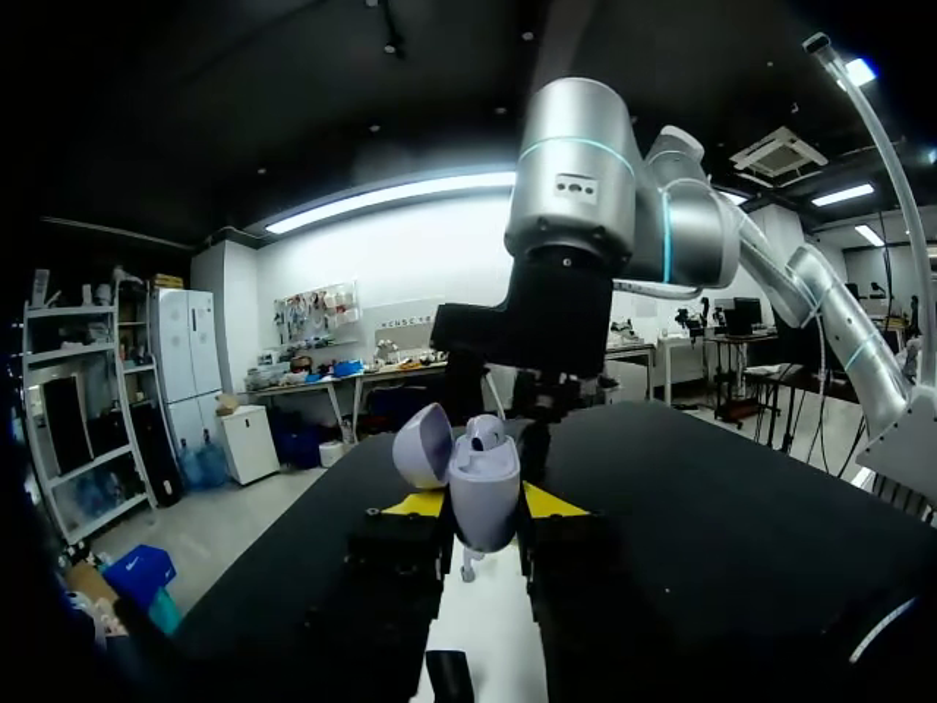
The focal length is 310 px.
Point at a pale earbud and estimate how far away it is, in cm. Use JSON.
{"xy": [486, 435], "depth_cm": 10.9}
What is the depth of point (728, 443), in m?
0.367
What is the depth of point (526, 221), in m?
0.179
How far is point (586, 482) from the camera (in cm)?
36.1
